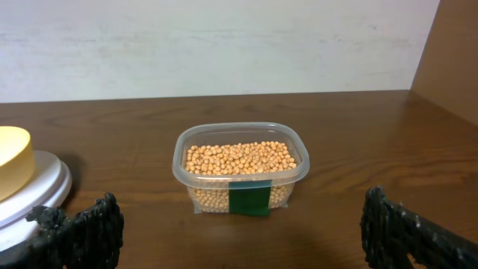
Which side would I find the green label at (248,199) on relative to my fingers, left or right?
right
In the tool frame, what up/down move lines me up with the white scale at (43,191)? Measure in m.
down 0.109
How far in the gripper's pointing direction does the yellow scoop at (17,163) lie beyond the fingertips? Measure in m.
0.155
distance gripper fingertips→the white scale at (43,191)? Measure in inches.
11.7
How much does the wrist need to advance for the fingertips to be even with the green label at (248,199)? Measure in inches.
5.9
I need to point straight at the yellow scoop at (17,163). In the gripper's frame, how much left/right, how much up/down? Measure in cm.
left 24.4, down 7.0
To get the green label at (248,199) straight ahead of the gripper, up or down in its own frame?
down
